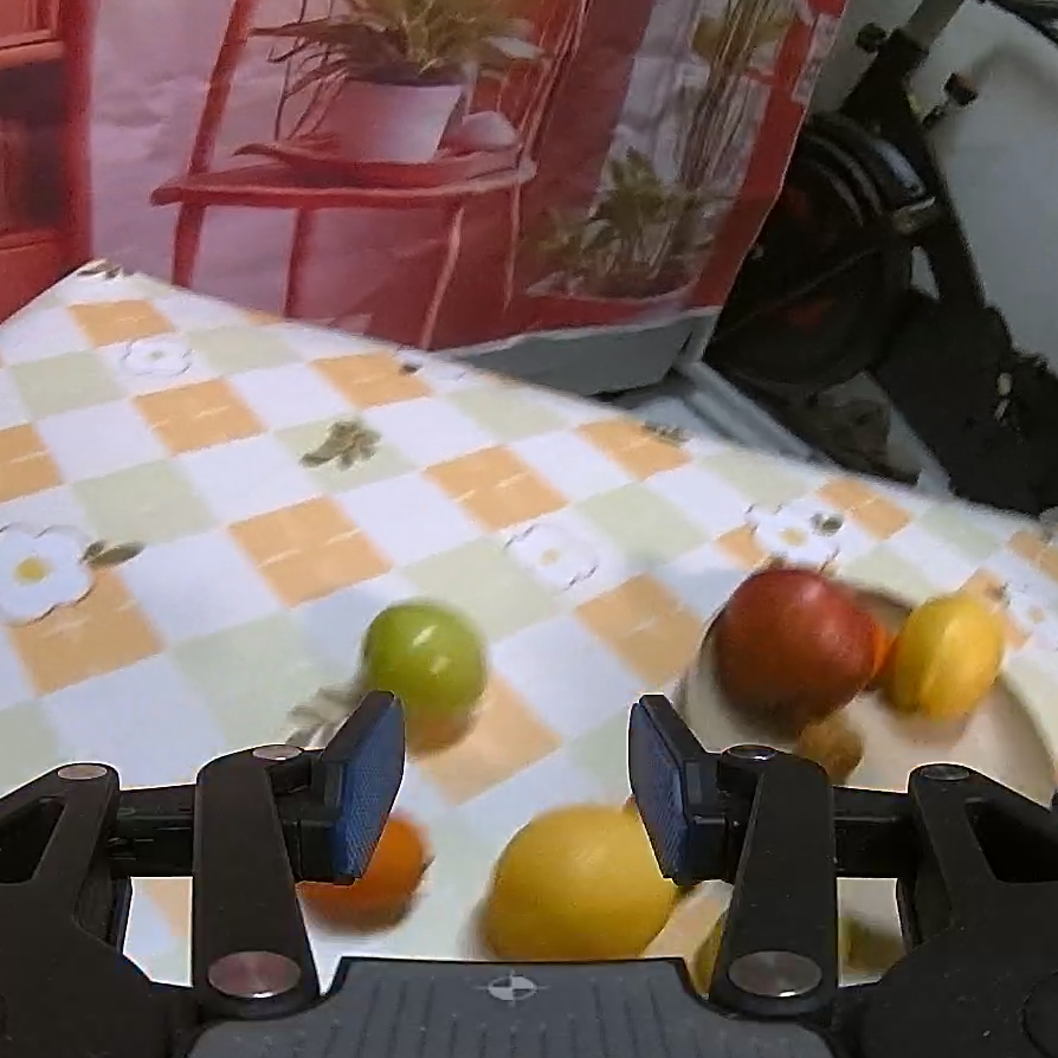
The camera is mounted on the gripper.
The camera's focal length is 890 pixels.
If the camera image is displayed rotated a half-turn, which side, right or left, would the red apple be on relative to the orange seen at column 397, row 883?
Left.
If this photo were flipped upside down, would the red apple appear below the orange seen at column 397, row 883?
Yes.
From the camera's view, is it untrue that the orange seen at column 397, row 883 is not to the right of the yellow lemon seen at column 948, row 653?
No.
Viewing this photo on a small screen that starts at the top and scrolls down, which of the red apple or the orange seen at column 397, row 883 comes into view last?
The orange.
